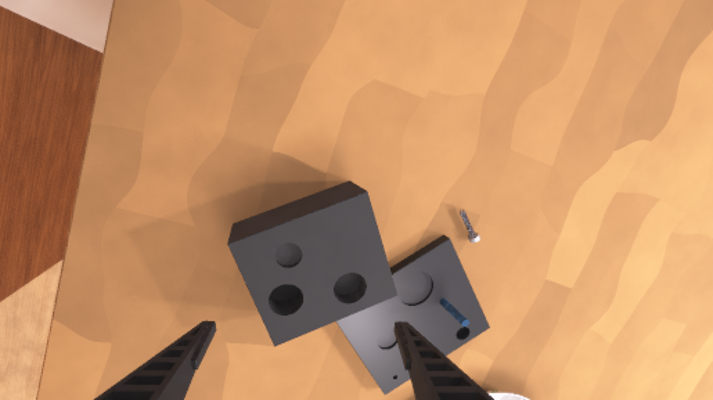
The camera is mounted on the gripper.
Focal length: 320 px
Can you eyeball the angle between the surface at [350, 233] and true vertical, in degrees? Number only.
90
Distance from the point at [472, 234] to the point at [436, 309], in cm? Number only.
8
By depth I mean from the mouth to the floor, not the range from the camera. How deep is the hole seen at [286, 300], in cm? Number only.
2
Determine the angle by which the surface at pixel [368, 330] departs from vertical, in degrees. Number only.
90
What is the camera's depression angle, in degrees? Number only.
69
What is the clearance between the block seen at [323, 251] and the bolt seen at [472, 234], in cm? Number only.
8
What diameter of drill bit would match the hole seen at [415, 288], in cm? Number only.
3
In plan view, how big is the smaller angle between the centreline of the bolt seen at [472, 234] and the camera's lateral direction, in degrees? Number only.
60
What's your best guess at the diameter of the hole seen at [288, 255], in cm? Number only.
2
